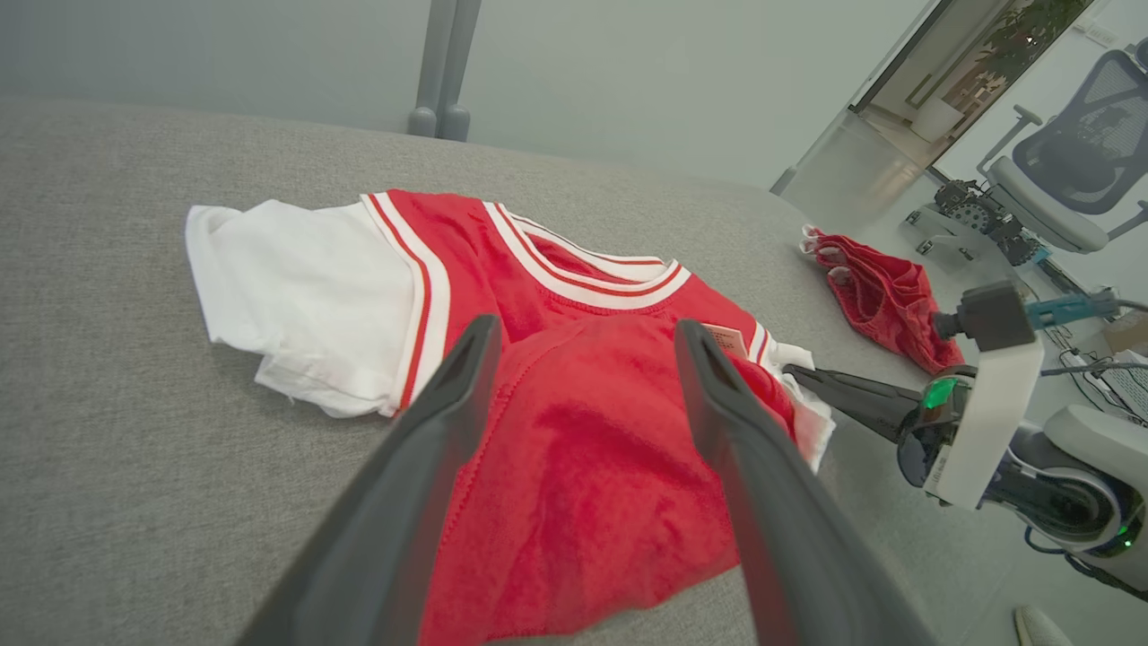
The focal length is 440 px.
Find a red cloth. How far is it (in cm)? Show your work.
Location: (879, 283)
Edge pixels: (862, 333), (905, 259)
Size in the image = sqrt((905 - 862)^2 + (333 - 259)^2) = 86 px
Actual size ≈ 7.3 cm
Distance from the camera = focal length * actual size / size in the image = 440 * 7.3 / 86 = 37.3 cm
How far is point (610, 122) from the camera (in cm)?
79.2
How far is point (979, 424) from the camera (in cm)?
20.4
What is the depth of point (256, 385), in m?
0.171
